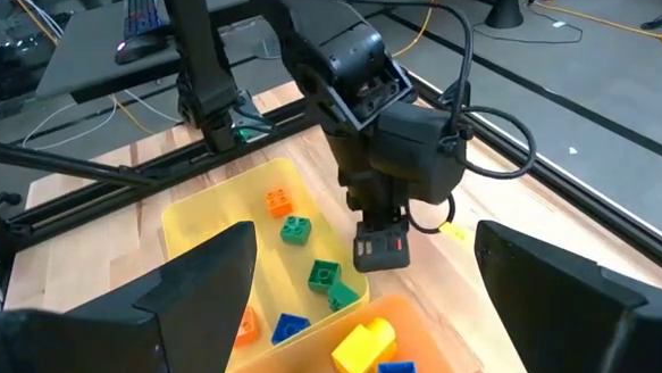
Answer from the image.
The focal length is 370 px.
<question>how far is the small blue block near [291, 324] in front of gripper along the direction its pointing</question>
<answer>Something like 22.1 centimeters.</answer>
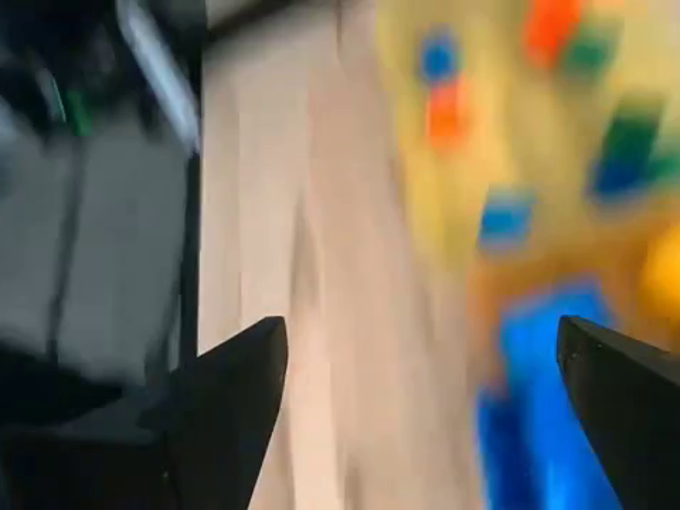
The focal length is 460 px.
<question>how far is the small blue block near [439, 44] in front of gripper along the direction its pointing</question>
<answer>Something like 38.5 centimeters.</answer>
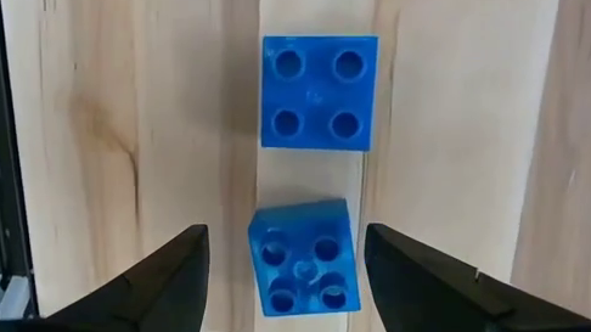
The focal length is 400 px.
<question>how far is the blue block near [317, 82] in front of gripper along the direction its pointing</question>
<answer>Something like 1.4 centimeters.</answer>
